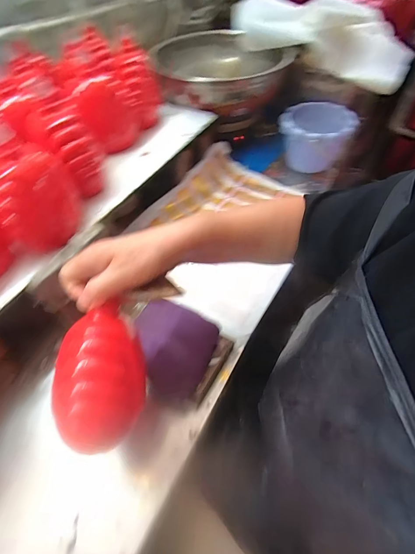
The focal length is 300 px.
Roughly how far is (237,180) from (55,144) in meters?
0.428

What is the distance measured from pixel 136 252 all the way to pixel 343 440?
0.785ft

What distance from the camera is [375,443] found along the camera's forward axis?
21.5cm

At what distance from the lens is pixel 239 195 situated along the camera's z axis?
718 millimetres

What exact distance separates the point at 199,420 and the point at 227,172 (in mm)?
574

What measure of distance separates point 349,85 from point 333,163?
0.947ft

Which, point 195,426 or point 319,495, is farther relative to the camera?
point 195,426

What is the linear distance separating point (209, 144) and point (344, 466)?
26.10 inches

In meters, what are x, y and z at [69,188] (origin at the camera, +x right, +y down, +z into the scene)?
(-0.209, -0.133, 0.454)

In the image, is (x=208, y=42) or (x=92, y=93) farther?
(x=208, y=42)

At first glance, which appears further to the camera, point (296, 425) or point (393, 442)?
point (296, 425)

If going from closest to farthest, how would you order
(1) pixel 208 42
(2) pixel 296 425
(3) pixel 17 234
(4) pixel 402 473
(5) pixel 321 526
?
(4) pixel 402 473 → (5) pixel 321 526 → (2) pixel 296 425 → (3) pixel 17 234 → (1) pixel 208 42

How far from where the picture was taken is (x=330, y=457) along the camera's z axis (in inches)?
9.43

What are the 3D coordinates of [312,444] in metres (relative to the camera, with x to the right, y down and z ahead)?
(0.090, 0.142, 0.256)

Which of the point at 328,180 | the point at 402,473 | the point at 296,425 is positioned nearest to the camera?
the point at 402,473

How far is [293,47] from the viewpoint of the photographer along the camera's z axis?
0.757 m

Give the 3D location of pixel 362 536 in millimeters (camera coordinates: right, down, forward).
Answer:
(104, 175, 203)

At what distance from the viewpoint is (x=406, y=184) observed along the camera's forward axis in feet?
0.882

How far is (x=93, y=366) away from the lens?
0.279 m

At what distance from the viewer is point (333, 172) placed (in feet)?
2.509

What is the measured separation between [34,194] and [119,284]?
0.673 feet

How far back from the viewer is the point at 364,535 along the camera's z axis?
0.202 meters

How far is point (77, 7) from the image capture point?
41.00 inches
